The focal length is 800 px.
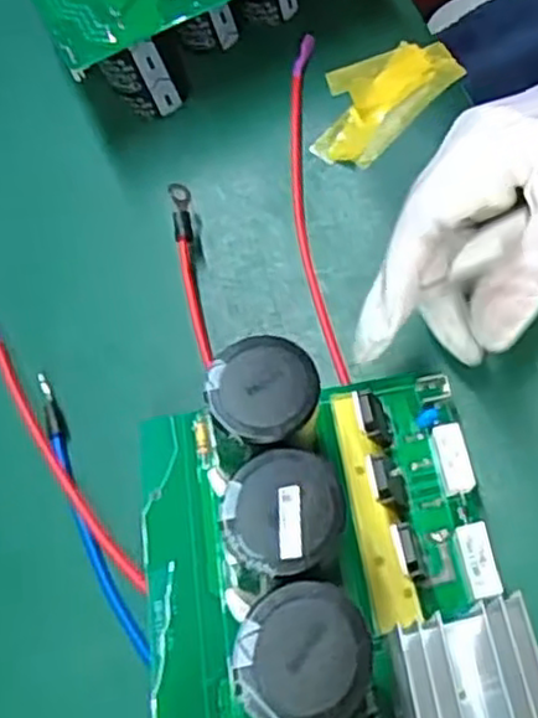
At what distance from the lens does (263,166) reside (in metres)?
0.374

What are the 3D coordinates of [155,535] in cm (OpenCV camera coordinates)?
(-3.4, 5.3, 29.0)

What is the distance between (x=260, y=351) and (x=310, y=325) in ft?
0.289

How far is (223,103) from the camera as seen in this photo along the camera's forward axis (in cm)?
39.5

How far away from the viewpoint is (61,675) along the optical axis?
325 mm

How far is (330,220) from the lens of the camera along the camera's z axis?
35.8 cm

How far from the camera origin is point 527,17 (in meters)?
0.484

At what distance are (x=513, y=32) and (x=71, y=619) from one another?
1.304 ft

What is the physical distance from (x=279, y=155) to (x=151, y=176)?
0.204ft

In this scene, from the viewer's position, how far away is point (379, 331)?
0.950ft

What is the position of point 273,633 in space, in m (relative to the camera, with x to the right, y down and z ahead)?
(0.004, 0.066, 0.227)

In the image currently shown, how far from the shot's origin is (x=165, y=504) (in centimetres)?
29.4

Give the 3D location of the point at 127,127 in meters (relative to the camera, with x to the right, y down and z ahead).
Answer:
(-0.070, -0.117, 0.397)

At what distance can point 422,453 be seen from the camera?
0.978 ft

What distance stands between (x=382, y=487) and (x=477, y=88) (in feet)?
0.842

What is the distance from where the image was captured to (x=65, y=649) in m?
0.327
